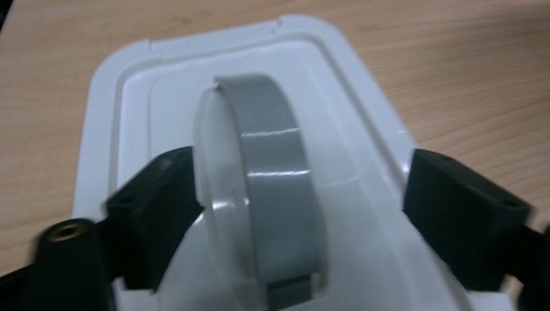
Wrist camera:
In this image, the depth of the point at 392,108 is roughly 6.8 inches.
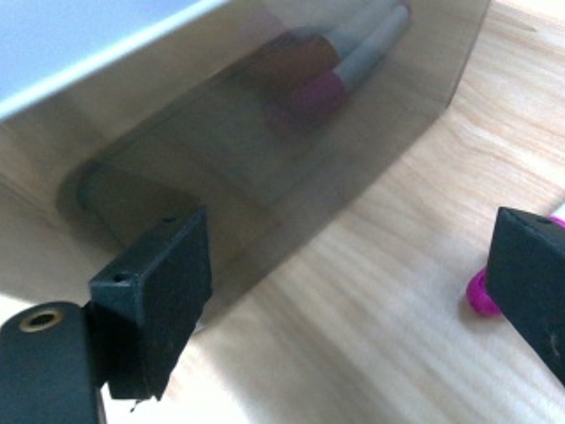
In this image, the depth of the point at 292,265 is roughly 6.3 inches.
